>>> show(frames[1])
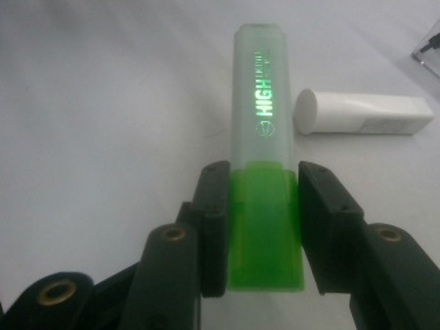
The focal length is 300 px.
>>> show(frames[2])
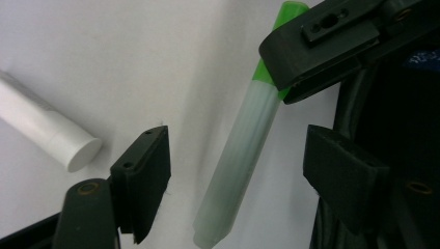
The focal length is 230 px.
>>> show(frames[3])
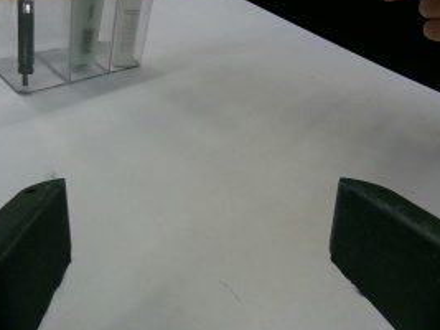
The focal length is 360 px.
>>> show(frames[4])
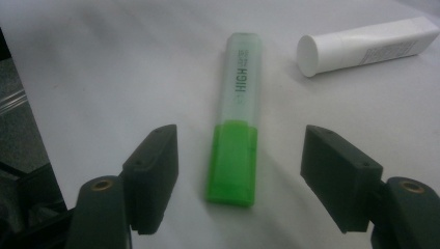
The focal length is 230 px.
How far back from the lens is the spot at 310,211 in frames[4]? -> 10.9 cm
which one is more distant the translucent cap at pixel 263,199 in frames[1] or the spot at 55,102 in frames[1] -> the spot at 55,102 in frames[1]
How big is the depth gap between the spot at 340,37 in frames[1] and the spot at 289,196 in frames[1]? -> 16.8 cm
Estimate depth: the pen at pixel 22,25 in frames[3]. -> 22.5 cm
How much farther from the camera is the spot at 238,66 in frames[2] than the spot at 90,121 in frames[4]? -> 2.4 cm
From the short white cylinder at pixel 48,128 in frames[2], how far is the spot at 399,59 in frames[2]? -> 26.5 cm
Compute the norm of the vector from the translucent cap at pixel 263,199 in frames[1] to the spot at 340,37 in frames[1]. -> 22.6 cm
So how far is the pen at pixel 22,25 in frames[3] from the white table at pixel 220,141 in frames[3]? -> 16.3 cm
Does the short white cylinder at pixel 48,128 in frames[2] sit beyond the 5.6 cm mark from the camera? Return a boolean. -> true
